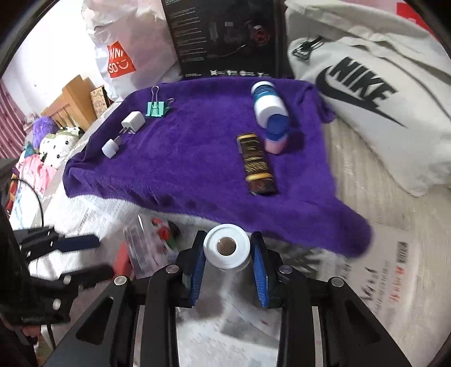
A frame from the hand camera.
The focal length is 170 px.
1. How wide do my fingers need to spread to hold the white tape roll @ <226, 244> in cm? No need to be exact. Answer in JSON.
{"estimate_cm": 3}
